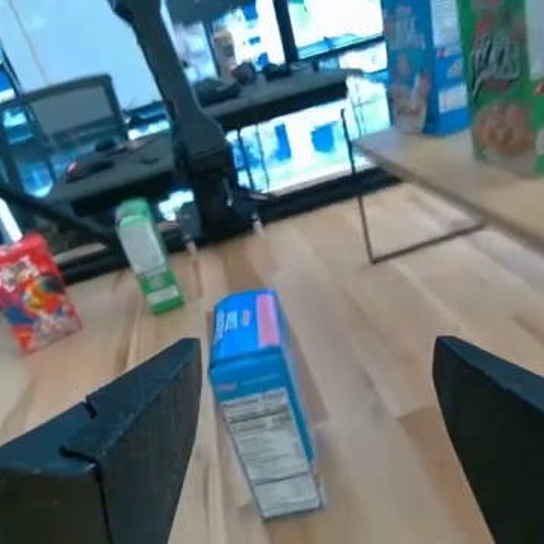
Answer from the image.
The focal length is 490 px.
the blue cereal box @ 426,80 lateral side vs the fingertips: right
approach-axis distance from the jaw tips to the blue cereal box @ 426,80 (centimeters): 35.7
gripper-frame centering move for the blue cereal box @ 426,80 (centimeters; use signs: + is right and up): 11.9, 6.2
